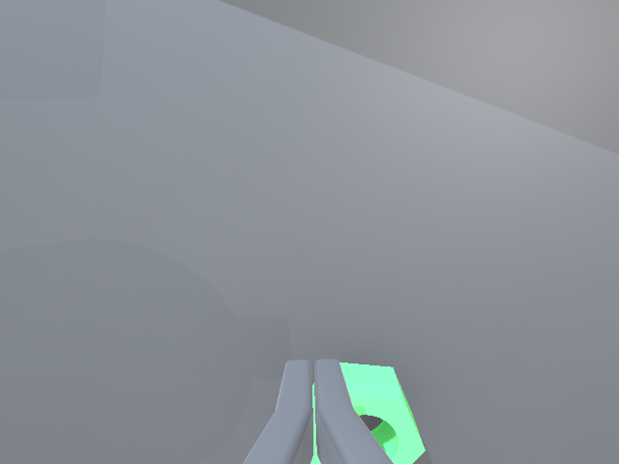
Say how far the nut at [384, 403] is from the spot at pixel [211, 354]. I need it in metres. Leave out the unit. -> 0.053
Say how far the spot at pixel [545, 460] is from the spot at pixel [128, 304]. I need it in metres. Leave out the unit. -> 0.143
Say how far the spot at pixel [169, 402] is from the spot at pixel [521, 130]. I need it in metres. Leave out the unit. -> 0.129
Say how far the spot at pixel [179, 36] is from the spot at pixel [158, 286]. I need it in metres. Leave out the unit. -> 0.068
nearer the camera? the spot at pixel [158, 286] or the spot at pixel [545, 460] -> spot at pixel [158, 286]
